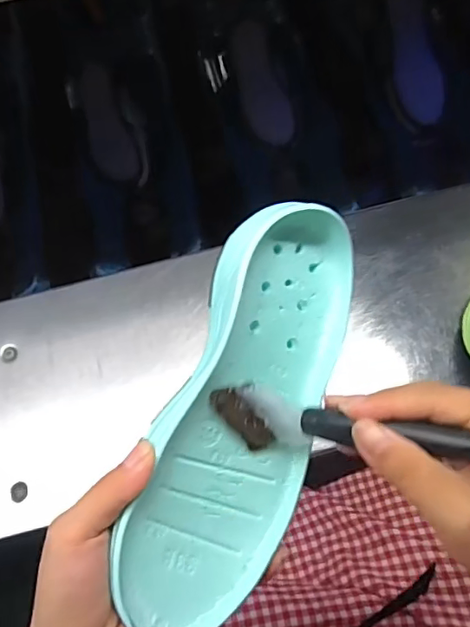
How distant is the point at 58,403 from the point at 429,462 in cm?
40.3

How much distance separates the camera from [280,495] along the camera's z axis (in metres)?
0.293

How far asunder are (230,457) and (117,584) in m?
0.080

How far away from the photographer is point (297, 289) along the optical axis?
31.3cm

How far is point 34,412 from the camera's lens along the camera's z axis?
1.757 ft

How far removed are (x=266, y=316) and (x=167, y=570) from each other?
13.8cm

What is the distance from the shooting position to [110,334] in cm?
55.9

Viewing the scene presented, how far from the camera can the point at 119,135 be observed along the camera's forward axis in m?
0.665

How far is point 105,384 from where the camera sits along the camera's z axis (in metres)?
0.540

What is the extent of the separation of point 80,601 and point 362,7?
2.742ft

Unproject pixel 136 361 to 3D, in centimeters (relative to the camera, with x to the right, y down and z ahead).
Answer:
(-9.8, 4.7, 54.1)

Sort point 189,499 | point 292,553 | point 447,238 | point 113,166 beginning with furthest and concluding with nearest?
1. point 113,166
2. point 447,238
3. point 292,553
4. point 189,499

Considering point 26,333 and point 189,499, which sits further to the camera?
point 26,333

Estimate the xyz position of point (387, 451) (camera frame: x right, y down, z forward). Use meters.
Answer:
(0.066, 0.059, 0.233)

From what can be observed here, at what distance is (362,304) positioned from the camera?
1.872 ft

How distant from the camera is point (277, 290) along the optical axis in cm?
30.7

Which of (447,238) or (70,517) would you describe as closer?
(70,517)

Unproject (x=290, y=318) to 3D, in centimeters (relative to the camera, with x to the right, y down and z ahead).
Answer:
(3.1, 0.3, 30.8)

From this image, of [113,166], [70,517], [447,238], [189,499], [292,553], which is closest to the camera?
[70,517]

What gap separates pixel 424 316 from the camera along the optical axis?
1.811ft

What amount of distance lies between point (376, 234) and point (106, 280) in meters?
0.303

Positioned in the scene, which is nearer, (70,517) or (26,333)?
(70,517)

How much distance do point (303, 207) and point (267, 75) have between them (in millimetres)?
468
